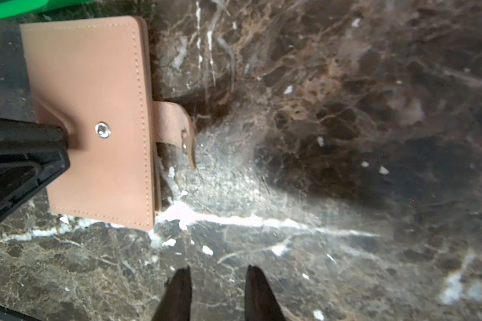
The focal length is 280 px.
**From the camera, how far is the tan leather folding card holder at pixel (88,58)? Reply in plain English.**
0.144 m or so.

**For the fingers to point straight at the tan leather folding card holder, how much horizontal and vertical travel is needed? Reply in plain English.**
Approximately 0.067 m to the left and 0.051 m up.

